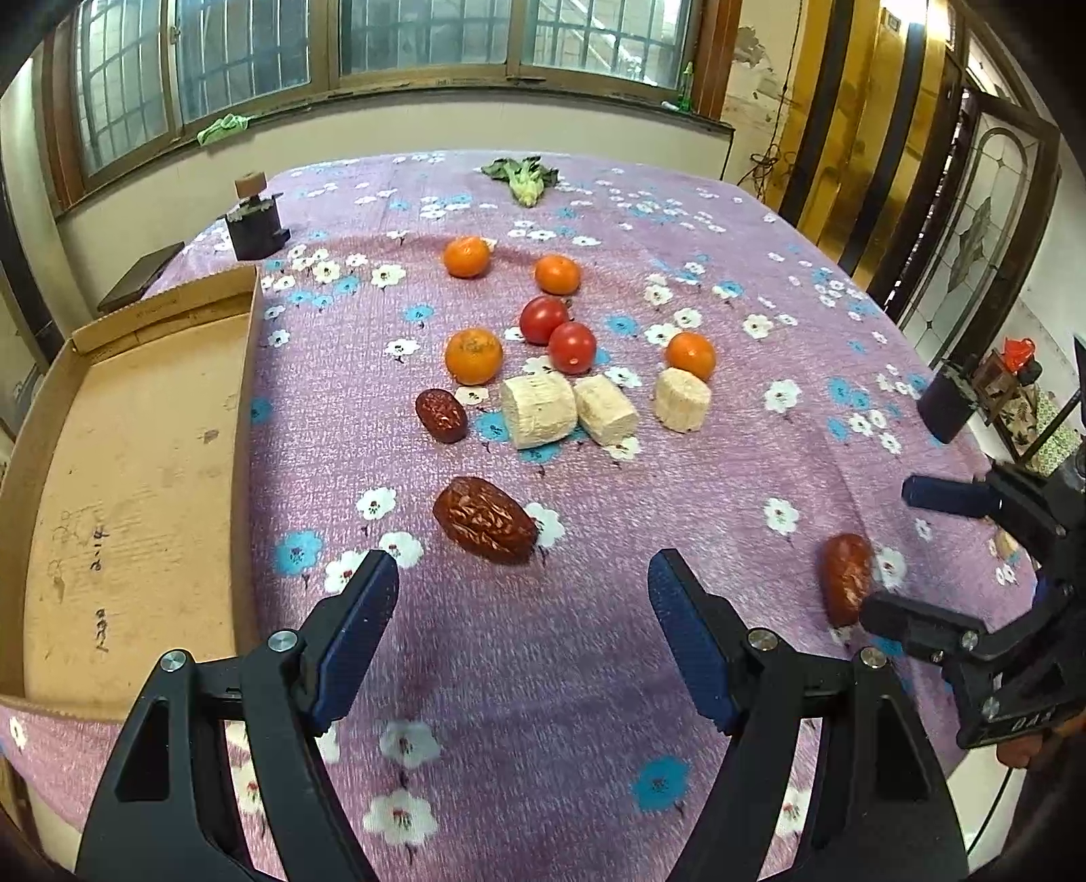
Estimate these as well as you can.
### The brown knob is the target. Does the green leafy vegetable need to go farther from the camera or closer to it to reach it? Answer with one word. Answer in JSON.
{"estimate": "closer"}

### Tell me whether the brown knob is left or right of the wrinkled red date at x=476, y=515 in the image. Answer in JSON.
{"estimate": "left"}

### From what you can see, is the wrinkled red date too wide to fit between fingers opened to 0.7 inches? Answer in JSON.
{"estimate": true}

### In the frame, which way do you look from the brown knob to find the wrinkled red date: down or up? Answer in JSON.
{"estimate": "down"}

